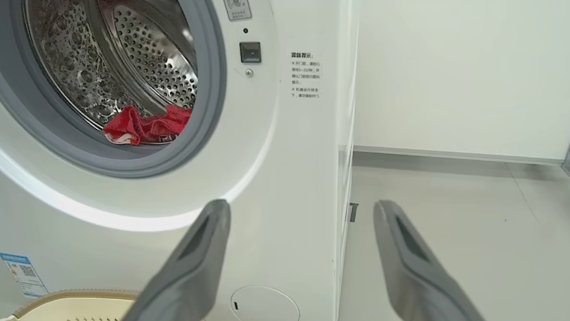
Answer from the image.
Can you tell if pixel column 381, row 169 is closer to the camera than pixel column 508, row 92?
No.
Pixel column 455, row 32 is how far from the camera in inches?
33.6
Compute the depth of pixel column 368, row 307 in camera coordinates. Measure in inches.
24.9
